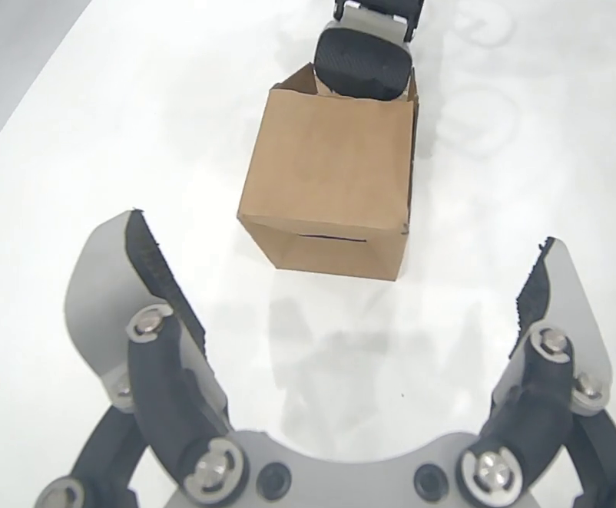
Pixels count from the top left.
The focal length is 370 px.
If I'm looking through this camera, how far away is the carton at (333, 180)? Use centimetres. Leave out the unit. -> 17.7
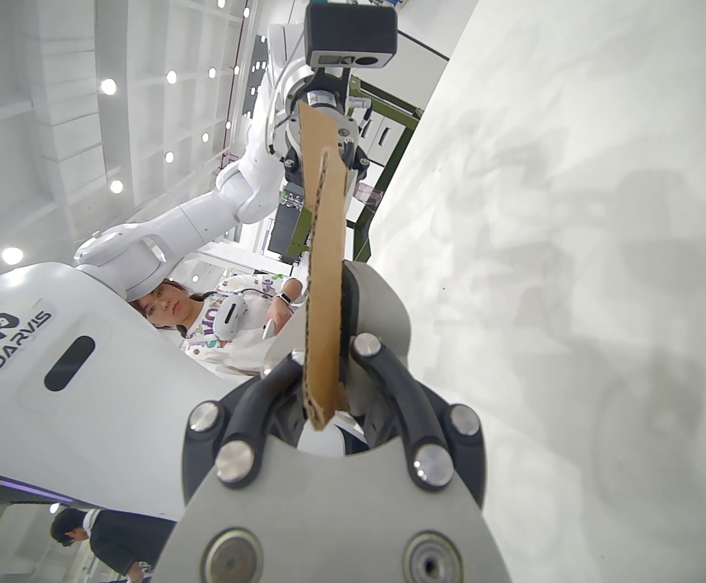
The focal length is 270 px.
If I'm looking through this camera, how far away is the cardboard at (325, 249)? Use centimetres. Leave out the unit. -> 9.3
